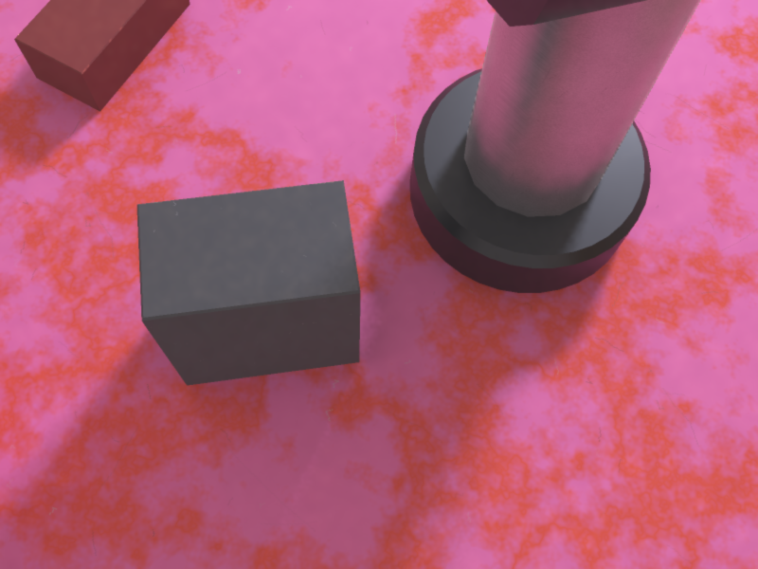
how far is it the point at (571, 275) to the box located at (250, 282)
0.143 m.

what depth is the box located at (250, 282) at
0.273 m.

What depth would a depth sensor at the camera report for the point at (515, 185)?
0.318 m.

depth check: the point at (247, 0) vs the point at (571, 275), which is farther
The point at (247, 0).

